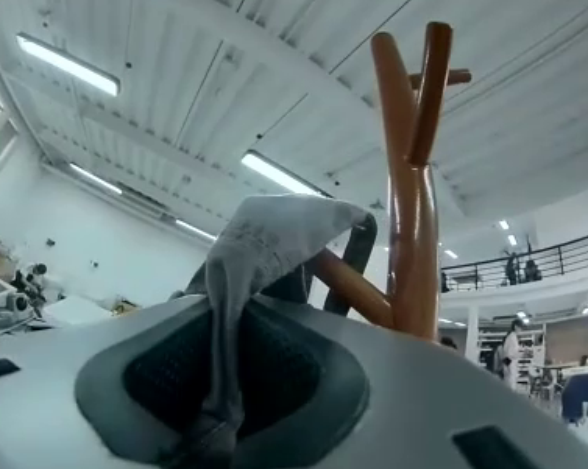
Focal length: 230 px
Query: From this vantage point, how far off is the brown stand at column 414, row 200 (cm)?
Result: roughly 15cm
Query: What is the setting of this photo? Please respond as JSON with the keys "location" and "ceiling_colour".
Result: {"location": "indoors, in a large open workspace", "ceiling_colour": "white"}
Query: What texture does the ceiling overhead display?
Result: The ceiling has a ribbed texture of parallel ridges.
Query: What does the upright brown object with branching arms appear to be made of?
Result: Glossy, varnished wood
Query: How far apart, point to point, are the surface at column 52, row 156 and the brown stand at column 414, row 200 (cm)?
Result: roughly 621cm
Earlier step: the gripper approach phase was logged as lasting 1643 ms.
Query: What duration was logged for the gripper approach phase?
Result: 1643 ms
